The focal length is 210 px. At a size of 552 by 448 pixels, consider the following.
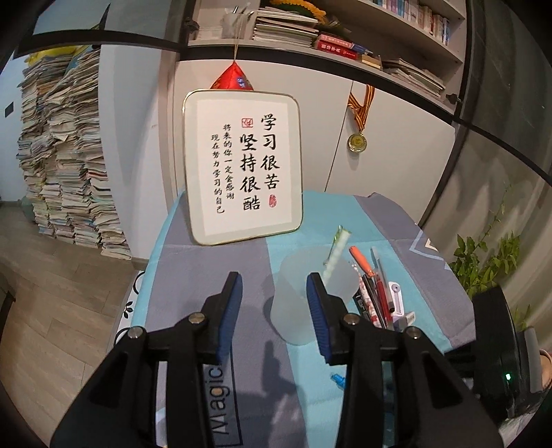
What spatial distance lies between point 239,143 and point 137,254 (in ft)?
2.52

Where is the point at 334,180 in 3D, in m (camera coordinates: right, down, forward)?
(0.199, -0.155, 0.703)

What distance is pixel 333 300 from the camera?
97 millimetres

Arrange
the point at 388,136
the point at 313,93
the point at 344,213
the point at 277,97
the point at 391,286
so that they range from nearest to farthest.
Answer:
1. the point at 391,286
2. the point at 277,97
3. the point at 344,213
4. the point at 313,93
5. the point at 388,136

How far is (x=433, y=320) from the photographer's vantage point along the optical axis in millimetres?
248

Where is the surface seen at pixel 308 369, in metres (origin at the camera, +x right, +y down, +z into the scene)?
(0.034, 0.159, 0.190)

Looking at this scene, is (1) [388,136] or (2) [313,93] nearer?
(2) [313,93]

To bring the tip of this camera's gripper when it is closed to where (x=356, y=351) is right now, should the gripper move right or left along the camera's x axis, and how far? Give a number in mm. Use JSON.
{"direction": "right", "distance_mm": 29}

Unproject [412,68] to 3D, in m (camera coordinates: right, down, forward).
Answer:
(0.528, -0.615, 0.525)

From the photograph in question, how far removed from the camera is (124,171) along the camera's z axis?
21.26 inches

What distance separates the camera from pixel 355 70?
0.49 metres

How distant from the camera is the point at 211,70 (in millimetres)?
447

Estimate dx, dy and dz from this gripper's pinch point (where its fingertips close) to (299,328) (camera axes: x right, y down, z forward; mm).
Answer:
(23, 67, 59)

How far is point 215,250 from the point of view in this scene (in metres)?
0.31

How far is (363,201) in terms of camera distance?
0.52 m

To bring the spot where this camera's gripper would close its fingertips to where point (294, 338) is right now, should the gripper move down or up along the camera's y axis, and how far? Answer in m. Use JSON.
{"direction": "down", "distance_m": 0.088}

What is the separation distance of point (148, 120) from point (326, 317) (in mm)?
629

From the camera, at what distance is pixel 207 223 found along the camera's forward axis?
0.31 m

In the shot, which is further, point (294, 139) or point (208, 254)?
point (294, 139)

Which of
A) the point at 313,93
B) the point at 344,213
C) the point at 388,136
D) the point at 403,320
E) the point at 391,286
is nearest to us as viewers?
the point at 403,320

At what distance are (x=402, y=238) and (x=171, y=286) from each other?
0.45m

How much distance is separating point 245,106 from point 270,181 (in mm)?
130

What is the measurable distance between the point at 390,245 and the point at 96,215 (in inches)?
44.01

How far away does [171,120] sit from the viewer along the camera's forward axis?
1.703 feet

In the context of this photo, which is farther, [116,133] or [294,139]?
[116,133]

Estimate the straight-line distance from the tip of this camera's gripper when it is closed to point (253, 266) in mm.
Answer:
175

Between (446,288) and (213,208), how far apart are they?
1.503 feet
